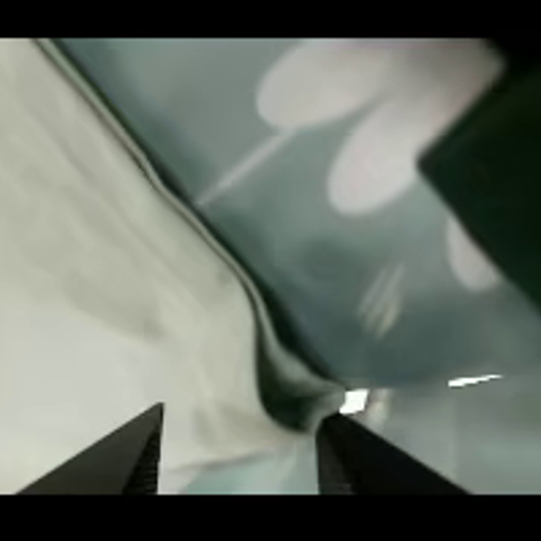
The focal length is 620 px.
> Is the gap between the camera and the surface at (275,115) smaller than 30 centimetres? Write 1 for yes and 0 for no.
1
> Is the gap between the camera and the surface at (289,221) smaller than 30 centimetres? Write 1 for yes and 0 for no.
1
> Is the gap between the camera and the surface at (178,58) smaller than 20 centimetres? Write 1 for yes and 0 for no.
1
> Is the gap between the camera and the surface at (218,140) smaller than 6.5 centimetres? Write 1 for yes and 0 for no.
0
